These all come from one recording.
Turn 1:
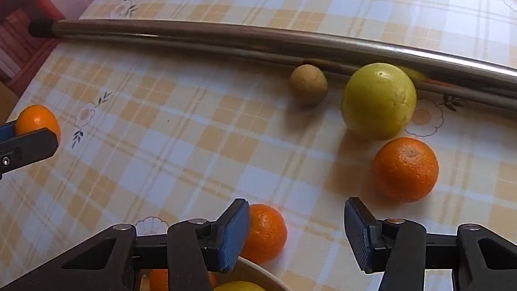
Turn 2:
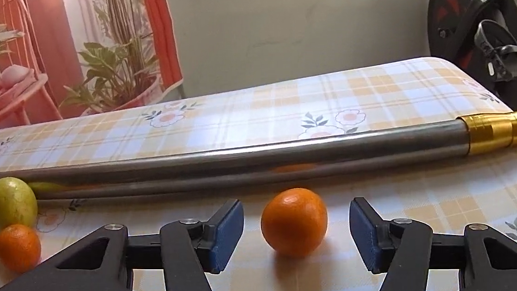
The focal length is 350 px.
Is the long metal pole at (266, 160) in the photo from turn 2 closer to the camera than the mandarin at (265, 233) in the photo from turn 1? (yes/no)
No
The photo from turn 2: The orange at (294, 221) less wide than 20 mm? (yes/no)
No
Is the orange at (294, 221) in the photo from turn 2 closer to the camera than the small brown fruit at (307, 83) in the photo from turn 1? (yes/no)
Yes
